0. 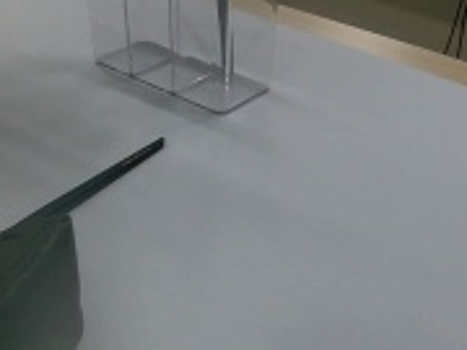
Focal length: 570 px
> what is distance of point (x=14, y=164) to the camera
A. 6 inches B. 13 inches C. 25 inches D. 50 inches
B. 13 inches
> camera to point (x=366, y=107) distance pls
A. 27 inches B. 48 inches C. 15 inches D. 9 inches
C. 15 inches
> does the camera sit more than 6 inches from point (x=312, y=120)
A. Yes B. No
A. Yes
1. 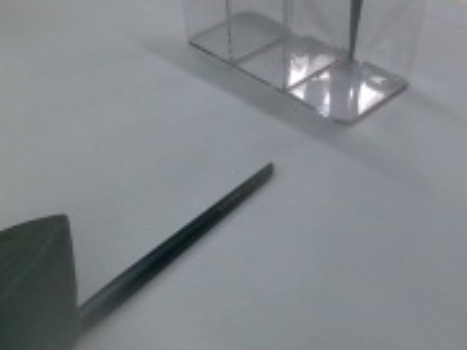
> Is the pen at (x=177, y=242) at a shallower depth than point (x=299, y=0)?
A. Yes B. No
A. Yes
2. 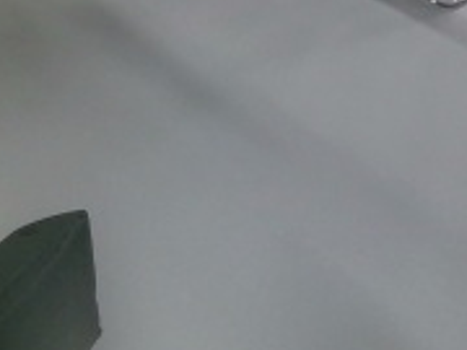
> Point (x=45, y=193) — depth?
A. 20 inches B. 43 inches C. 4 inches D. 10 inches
D. 10 inches
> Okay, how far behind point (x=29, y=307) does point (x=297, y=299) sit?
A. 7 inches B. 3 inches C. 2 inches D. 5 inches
D. 5 inches
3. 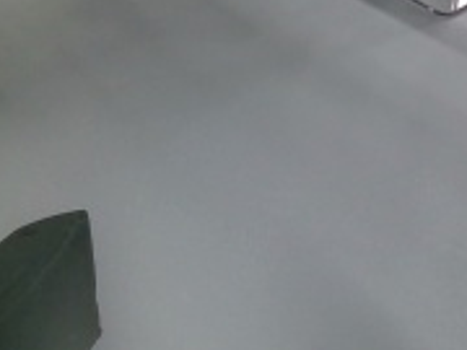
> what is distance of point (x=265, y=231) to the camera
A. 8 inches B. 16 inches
A. 8 inches
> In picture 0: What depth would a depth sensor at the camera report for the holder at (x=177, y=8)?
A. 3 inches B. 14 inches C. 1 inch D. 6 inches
B. 14 inches
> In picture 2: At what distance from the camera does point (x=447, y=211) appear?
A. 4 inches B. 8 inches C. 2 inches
B. 8 inches
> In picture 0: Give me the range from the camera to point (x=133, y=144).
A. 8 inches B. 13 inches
B. 13 inches
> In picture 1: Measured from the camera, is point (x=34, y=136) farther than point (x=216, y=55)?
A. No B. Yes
A. No
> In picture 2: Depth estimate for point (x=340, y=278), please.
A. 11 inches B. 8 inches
B. 8 inches
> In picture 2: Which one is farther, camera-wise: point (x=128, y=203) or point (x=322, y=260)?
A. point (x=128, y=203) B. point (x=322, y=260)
A. point (x=128, y=203)
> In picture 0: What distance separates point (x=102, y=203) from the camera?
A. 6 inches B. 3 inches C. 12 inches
C. 12 inches
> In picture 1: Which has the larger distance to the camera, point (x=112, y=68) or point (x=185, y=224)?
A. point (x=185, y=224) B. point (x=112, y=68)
B. point (x=112, y=68)
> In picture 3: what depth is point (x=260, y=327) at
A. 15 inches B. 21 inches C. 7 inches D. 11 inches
C. 7 inches
